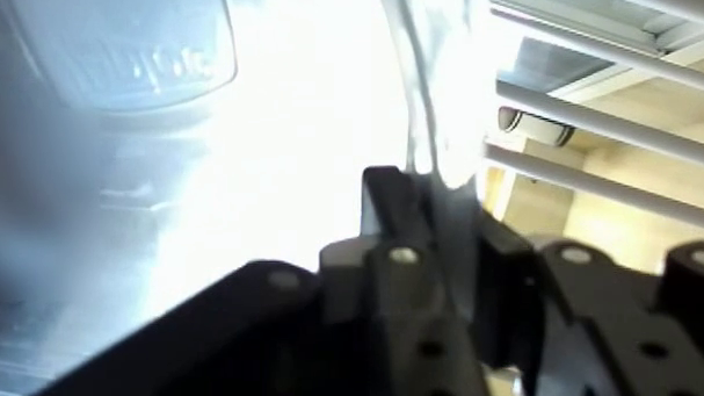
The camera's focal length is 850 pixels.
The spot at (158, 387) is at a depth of 0.099 metres.
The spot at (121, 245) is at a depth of 0.235 metres.
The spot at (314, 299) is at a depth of 0.121 metres.
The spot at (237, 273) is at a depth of 0.125 metres.
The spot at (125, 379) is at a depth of 0.100 metres.
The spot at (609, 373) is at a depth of 0.101 metres.
